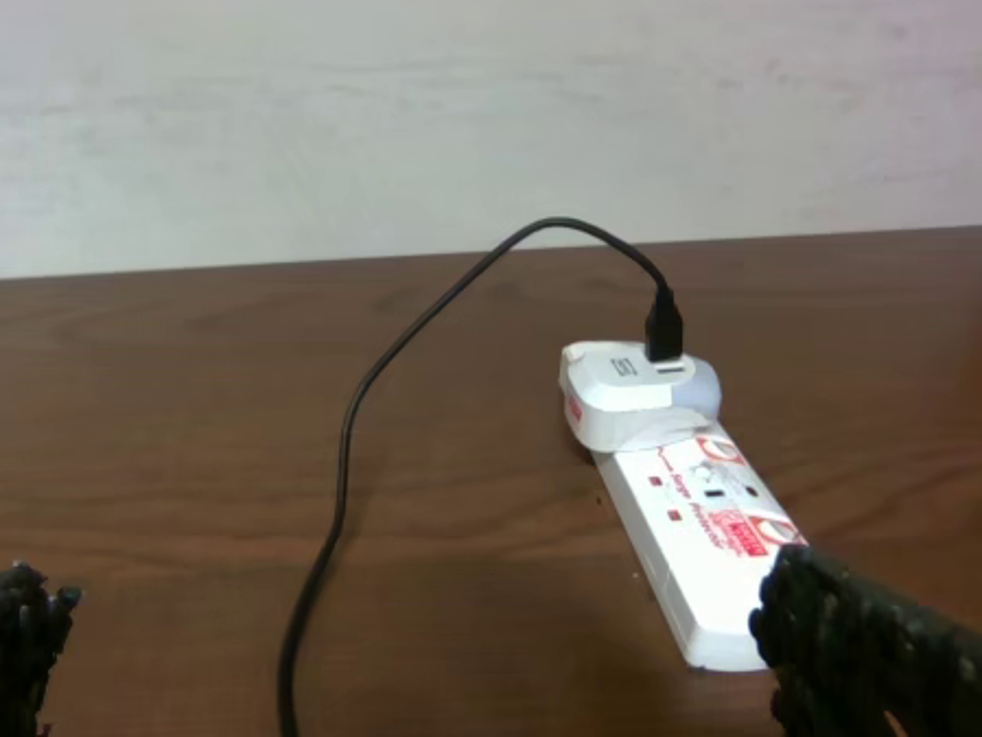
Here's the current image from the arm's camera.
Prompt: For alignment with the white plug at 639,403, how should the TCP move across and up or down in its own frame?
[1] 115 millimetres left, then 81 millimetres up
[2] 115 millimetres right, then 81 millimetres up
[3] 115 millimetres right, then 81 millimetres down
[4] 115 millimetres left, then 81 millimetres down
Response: 3

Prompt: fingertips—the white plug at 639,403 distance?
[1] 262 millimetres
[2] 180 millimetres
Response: 1

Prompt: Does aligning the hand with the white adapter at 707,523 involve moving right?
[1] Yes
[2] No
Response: 1

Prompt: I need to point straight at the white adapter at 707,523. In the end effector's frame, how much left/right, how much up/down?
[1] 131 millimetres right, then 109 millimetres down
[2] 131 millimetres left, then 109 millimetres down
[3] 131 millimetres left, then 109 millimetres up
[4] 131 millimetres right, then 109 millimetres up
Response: 1

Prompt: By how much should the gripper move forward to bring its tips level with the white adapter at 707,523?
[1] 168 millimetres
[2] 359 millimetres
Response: 1

